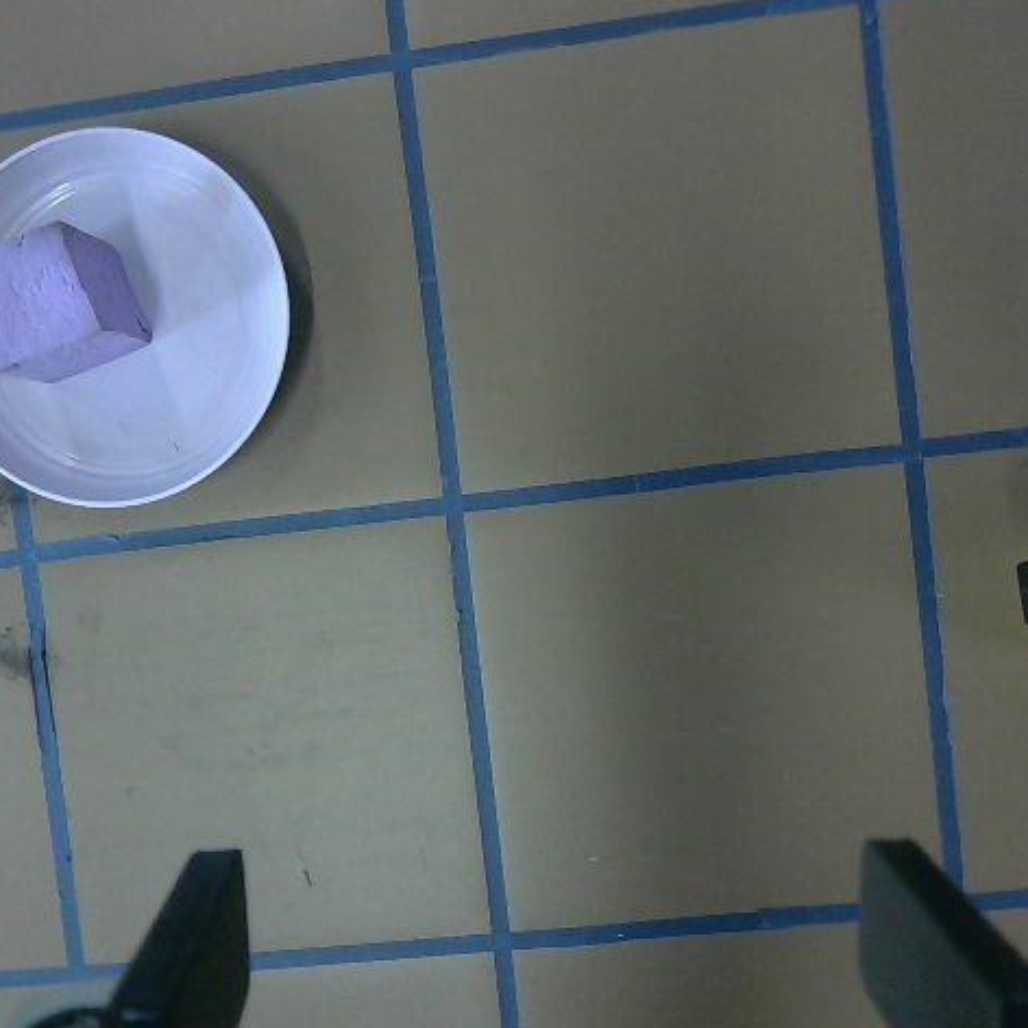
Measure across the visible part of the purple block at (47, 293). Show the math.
Physical span ≈ 7.3 cm
Opposite edges: (24, 236), (78, 371)
Span in pixels = √((78 − 24)² + (371 − 236)²) = 145 px
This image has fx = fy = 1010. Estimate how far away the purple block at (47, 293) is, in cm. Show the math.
Depth = focal length × physical span / span in pixels = 1010 × 7.3 / 145 = 50.8 cm
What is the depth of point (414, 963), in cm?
54.9
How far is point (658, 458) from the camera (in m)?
0.533
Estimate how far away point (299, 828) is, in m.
0.552
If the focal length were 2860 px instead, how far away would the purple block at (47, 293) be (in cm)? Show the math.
Depth = focal length × physical span / span in pixels = 2860 × 7.3 / 145 = 144.0 cm
